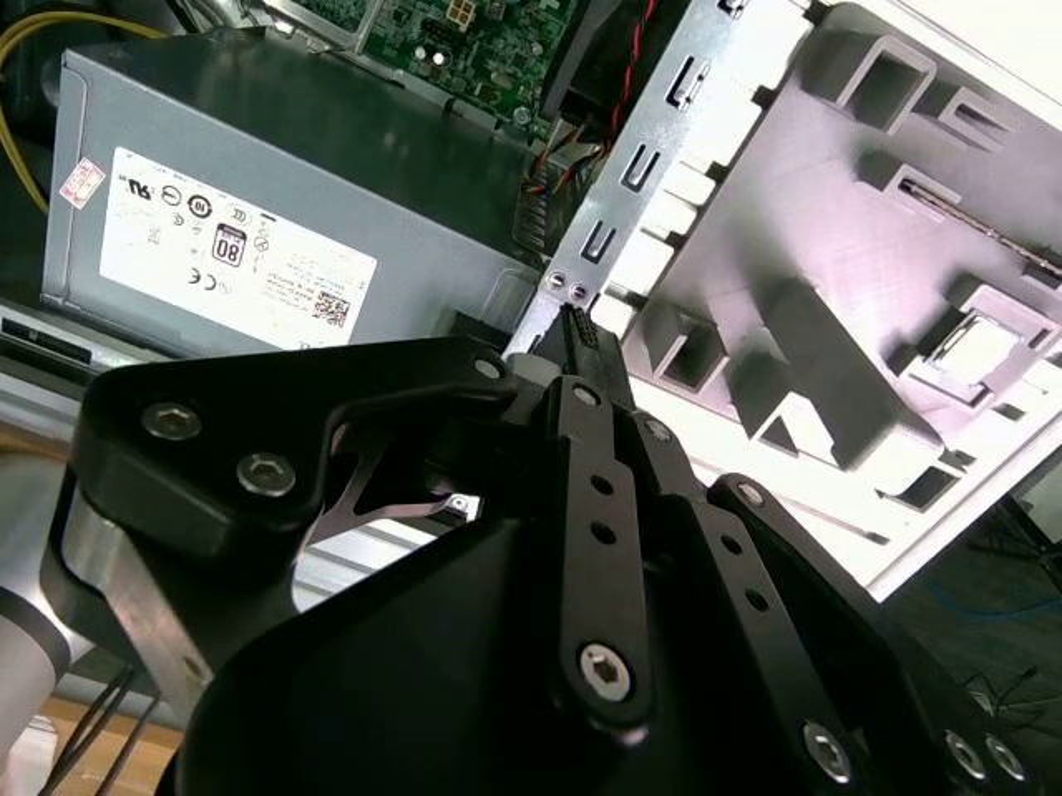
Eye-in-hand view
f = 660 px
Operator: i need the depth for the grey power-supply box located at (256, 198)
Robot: Approx. 188 mm
